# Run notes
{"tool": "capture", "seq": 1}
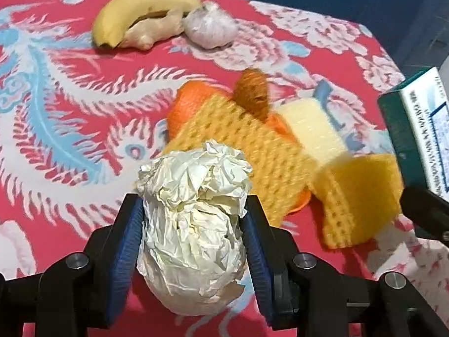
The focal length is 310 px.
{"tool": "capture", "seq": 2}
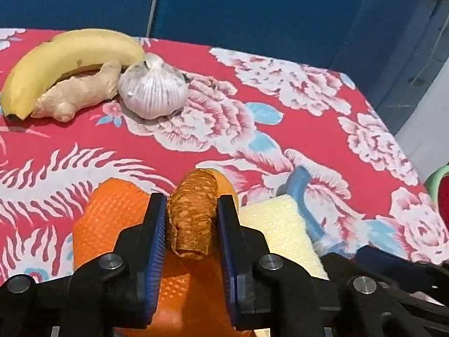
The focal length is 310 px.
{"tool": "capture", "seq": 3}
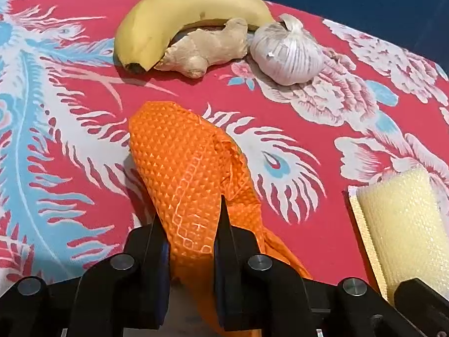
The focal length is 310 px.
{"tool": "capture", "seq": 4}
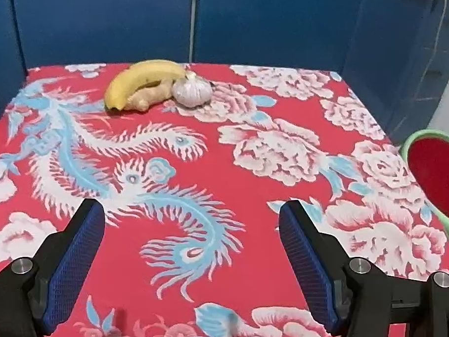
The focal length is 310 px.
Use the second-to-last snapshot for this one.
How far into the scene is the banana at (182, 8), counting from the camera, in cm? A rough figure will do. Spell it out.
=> twenty-one centimetres
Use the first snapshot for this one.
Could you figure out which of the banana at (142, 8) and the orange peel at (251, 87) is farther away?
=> the banana
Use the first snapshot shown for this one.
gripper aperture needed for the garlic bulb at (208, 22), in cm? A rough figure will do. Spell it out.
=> five centimetres
